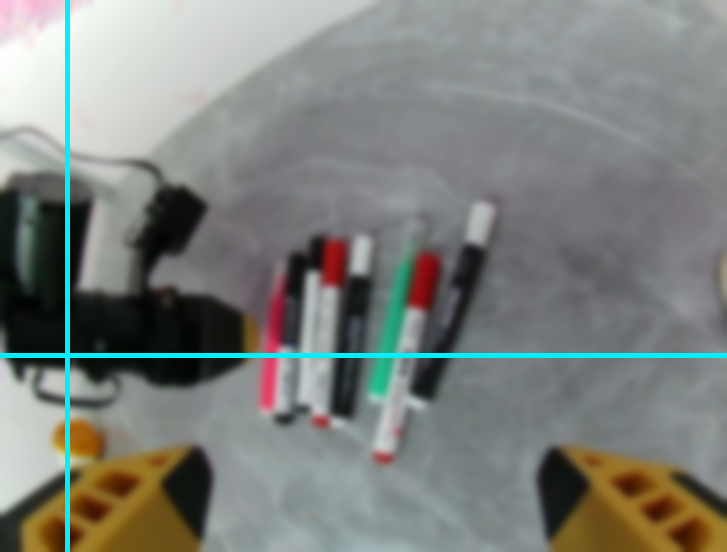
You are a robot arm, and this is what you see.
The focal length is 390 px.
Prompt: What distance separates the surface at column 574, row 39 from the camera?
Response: Relative to the camera, the surface at column 574, row 39 sits at a depth of 265mm.

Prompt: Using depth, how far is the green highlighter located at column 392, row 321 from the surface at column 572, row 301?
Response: The surface at column 572, row 301 lies at a distance from the green highlighter located at column 392, row 321 of about 122mm.

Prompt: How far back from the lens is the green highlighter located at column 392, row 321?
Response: The z-distance from the camera to the green highlighter located at column 392, row 321 is 271mm.

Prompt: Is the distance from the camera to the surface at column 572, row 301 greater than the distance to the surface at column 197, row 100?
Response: No.

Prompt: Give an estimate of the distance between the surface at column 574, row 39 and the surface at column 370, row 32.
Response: The direct distance between the surface at column 574, row 39 and the surface at column 370, row 32 works out to 254mm.

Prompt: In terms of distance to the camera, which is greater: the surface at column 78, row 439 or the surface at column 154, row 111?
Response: Of the surface at column 78, row 439 and the surface at column 154, row 111, the more remote from the camera is the surface at column 154, row 111.

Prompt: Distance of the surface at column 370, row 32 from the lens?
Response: The surface at column 370, row 32 sits 419mm from the camera.

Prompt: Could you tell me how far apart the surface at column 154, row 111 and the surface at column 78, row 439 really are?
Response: The straight-line distance between the surface at column 154, row 111 and the surface at column 78, row 439 is 588mm.

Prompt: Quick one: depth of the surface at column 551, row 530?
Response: The surface at column 551, row 530 appears at a camera distance of 76mm.

